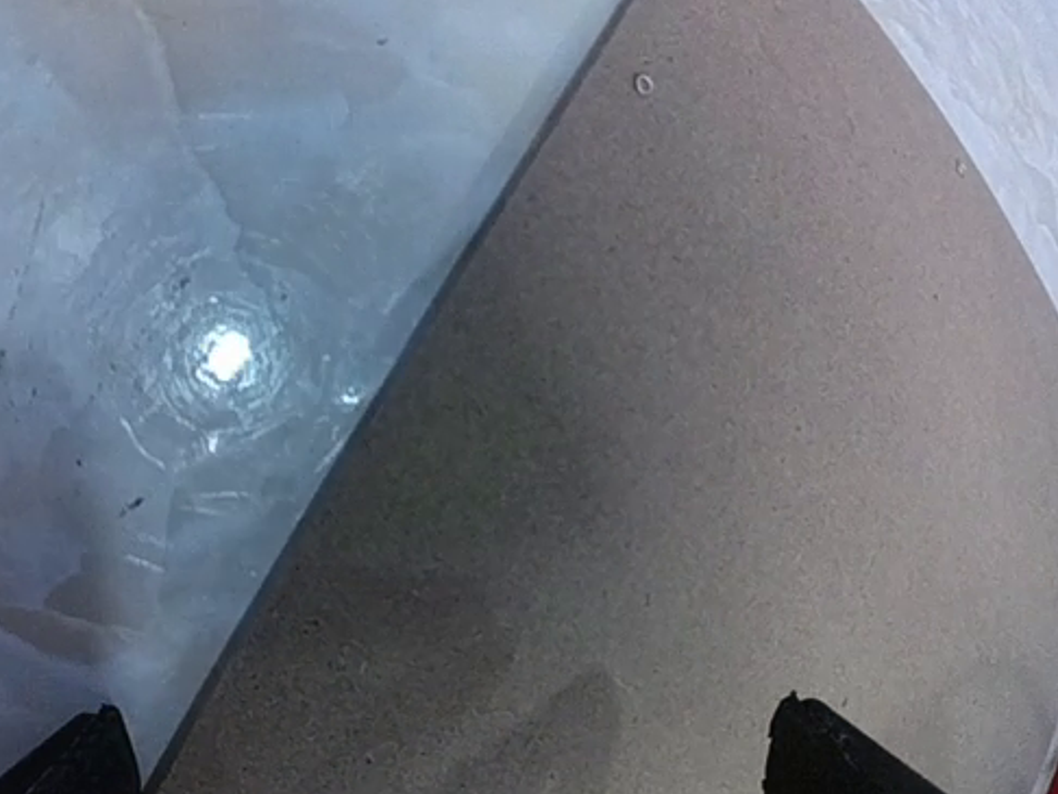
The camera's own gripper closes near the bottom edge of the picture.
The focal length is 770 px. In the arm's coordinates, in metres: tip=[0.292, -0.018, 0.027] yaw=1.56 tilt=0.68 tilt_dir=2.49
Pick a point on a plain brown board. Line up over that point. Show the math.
Plain brown board: at (719, 403)
Spot straight below the gripper: (393, 717)
Gap right in the picture ~ 0.068 m
Gap up in the picture ~ 0.048 m
Picture right, in the arm's axes = (cos(yaw), sin(yaw)) = (cos(1.56), sin(1.56)) = (0.011, 1.000)
Picture up, in the arm's axes = (-sin(yaw), cos(yaw)) = (-1.000, 0.011)
Move = gap right * picture right + gap up * picture up = 0.068 * (0.011, 1.000) + 0.048 * (-1.000, 0.011) = (-0.047, 0.069) m
Goal = tip + move = (0.292, -0.018) + (-0.047, 0.069) = (0.245, 0.051) m
Distance to move = sqrt((-0.047)**2 + 0.069**2) = 0.083 m
Lined up already (within 0.02 m)? 0.083 >= 0.02, so no
